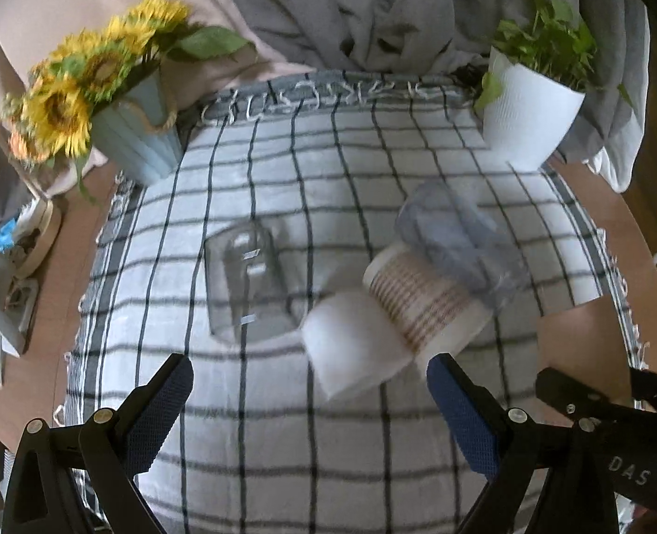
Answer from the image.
I want to know how far the plain white cup located at (351, 345) is from the bluish translucent cup located at (458, 237).
Answer: 123 mm
how much further back is the white plant pot located at (528, 112) compared to the bluish translucent cup located at (458, 237)
Answer: 32 mm
how far away is the sunflower pot located at (136, 140) from the camera in this shot
Answer: 283 mm
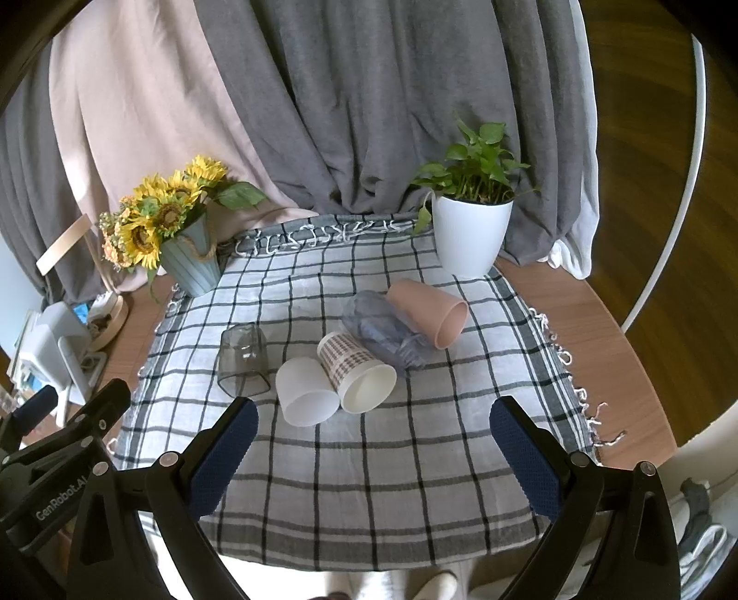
I want to know how far the checked cloth located at (369, 462) is from the patterned paper cup located at (358, 374).
Answer: 103 mm
how much further back is point (209, 321) compared to the checked cloth located at (369, 462)
Answer: 181 mm
how far away is the white cup located at (305, 393) from the camera in this shot
Answer: 289 mm
